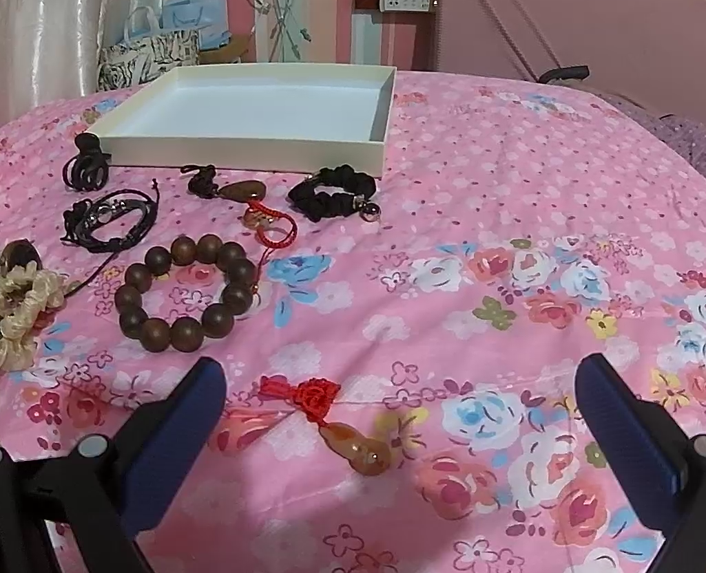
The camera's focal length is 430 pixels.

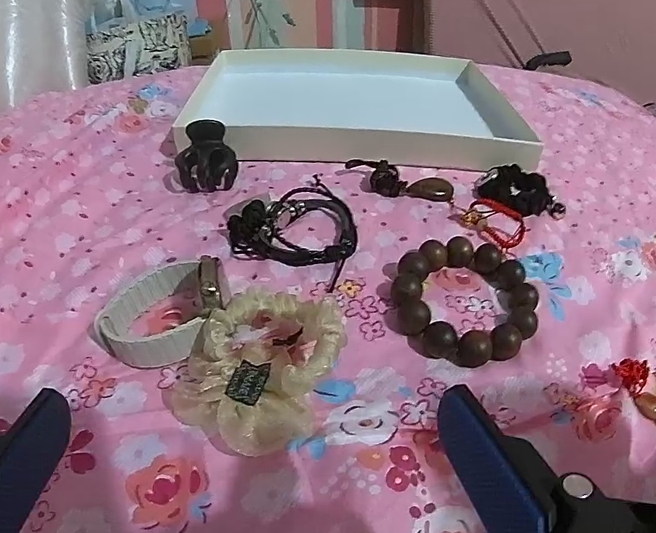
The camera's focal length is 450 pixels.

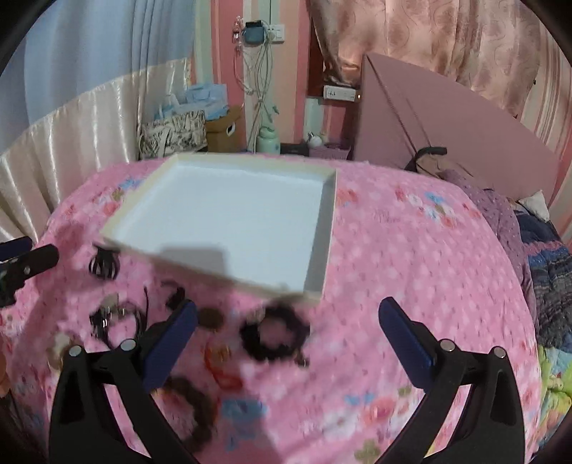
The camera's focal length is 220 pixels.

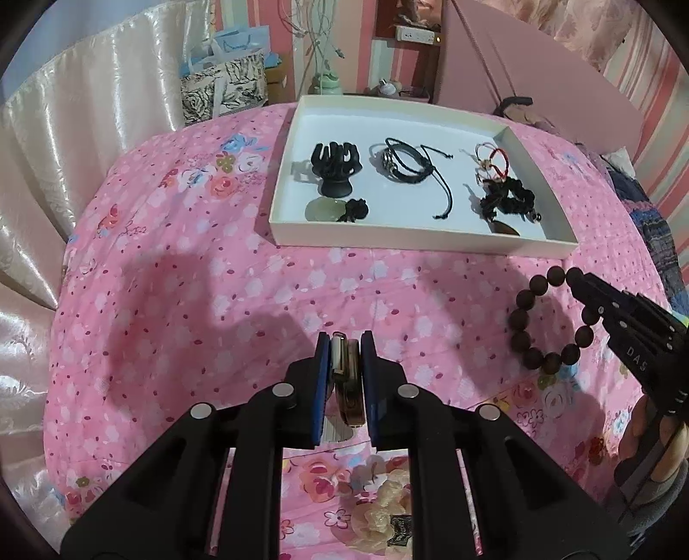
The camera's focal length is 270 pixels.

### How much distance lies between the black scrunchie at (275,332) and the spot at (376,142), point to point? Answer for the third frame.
92.2 centimetres

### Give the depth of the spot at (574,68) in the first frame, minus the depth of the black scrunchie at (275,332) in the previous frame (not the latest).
79.0 centimetres

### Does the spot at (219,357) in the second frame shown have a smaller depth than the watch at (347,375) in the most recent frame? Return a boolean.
false

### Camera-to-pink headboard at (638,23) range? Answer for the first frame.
91.5 centimetres

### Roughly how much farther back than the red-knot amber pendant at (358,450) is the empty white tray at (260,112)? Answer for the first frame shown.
28.2 centimetres

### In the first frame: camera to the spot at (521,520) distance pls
15.5 centimetres

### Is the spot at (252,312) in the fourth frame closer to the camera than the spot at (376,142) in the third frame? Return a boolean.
true

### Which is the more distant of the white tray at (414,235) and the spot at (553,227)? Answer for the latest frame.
the spot at (553,227)

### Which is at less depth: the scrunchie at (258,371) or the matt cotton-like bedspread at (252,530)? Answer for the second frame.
the matt cotton-like bedspread

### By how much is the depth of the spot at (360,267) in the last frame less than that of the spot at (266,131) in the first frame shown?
20.3 centimetres

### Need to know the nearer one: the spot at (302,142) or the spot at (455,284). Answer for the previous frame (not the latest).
the spot at (455,284)

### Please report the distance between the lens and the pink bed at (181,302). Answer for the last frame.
18.9 centimetres

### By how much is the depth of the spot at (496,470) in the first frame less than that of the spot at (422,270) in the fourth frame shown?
4.9 centimetres

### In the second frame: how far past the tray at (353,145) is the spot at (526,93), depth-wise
16.8 centimetres

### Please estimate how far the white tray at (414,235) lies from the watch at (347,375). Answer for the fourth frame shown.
14.5 centimetres

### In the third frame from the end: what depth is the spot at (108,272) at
26.4 centimetres

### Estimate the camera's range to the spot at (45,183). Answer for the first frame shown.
36.0 centimetres

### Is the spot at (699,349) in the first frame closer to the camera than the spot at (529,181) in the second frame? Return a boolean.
true

